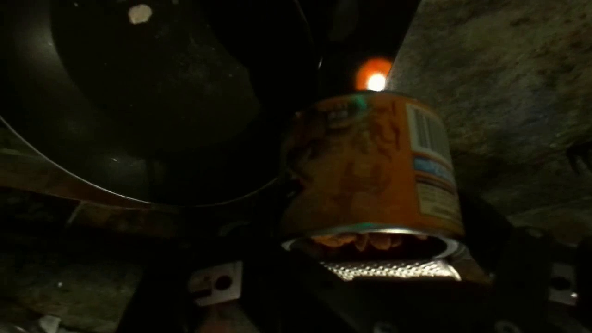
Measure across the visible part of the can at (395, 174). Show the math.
True size ≈ 6.8 cm
Edges: (288, 173), (454, 176)
Size in pixels = sqrt((454 - 288)^2 + (176 - 173)^2) = 166 px
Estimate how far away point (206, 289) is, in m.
0.113
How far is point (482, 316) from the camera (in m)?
0.074
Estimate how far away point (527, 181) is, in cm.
38.9
